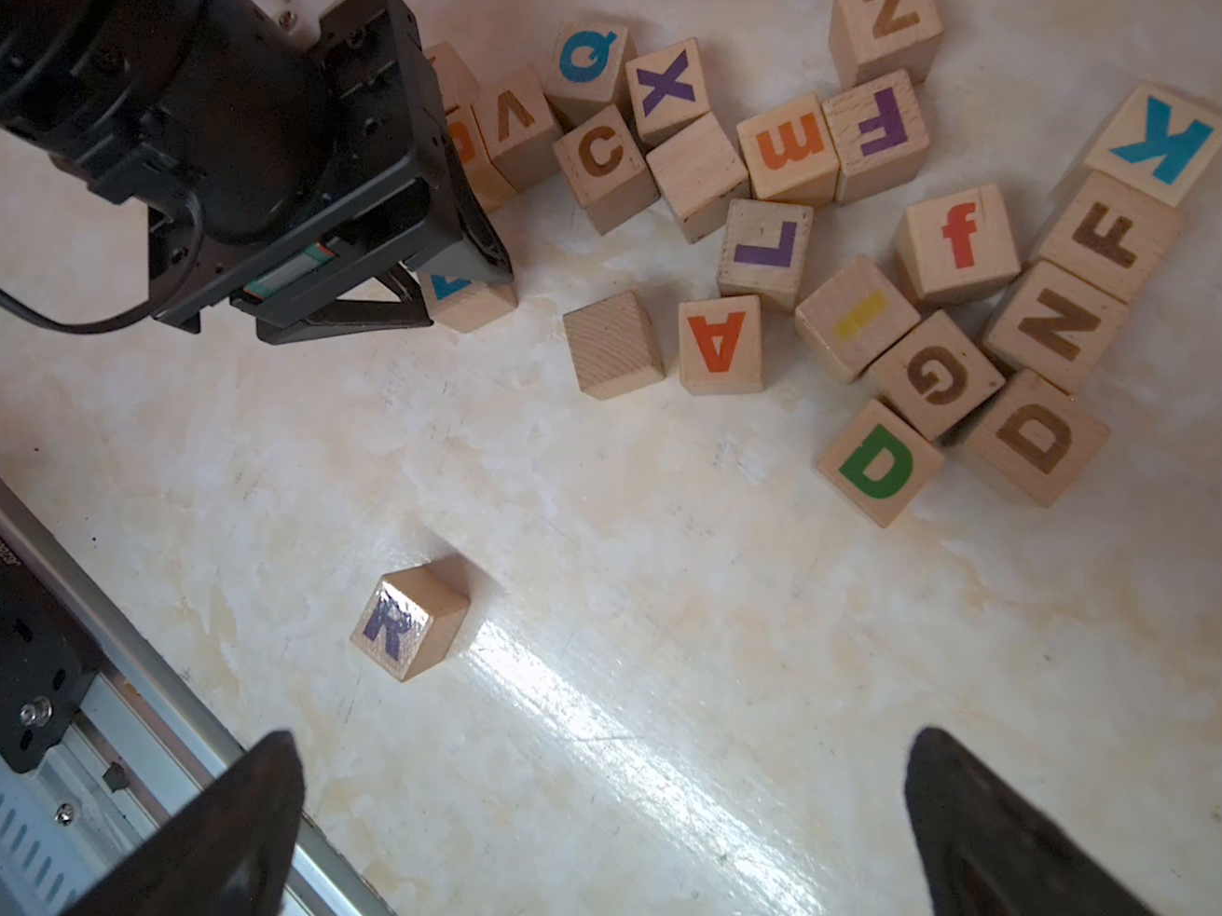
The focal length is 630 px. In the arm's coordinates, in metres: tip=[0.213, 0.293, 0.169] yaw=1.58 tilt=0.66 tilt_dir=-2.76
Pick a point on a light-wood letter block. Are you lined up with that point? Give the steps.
Light-wood letter block: at (1032, 441)
Where the gripper would land, going straight down: (702, 618)
Error right in the image ≈ 0.106 m
Error up in the image ≈ 0.060 m
Image right, in the arm's axes = (cos(yaw), sin(yaw)) = (cos(1.58), sin(1.58)) = (-0.009, 1.000)
Image up, in the arm's axes = (-sin(yaw), cos(yaw)) = (-1.000, -0.009)
Move = error right · image right + error up · image up = 0.106 · (-0.009, 1.000) + 0.060 · (-1.000, -0.009) = (-0.061, 0.105) m
Goal = tip + move = (0.213, 0.293) + (-0.061, 0.105) = (0.152, 0.398) m
Distance to move = √((-0.061)² + 0.105²) = 0.121 m
Lined up (within 0.02 m)? 0.121 ≥ 0.02, so no
